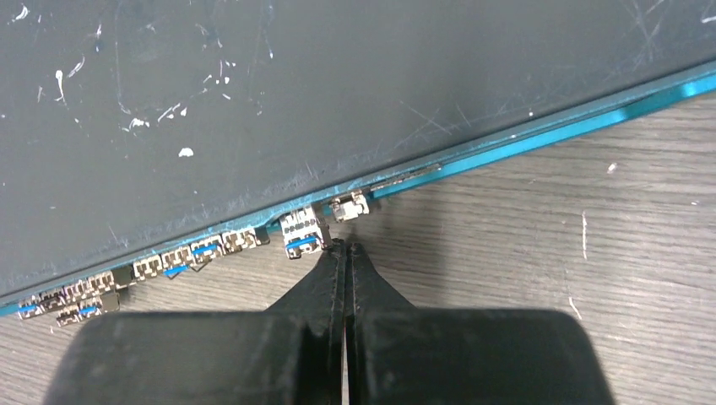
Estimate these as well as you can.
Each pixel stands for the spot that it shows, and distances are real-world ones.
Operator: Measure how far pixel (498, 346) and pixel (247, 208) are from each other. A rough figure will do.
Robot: ~10 centimetres
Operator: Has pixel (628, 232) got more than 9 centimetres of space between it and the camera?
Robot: yes
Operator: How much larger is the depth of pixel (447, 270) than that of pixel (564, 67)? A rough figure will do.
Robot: ~5 centimetres
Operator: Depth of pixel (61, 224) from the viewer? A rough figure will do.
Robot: ~14 centimetres
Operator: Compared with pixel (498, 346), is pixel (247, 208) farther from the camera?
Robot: yes
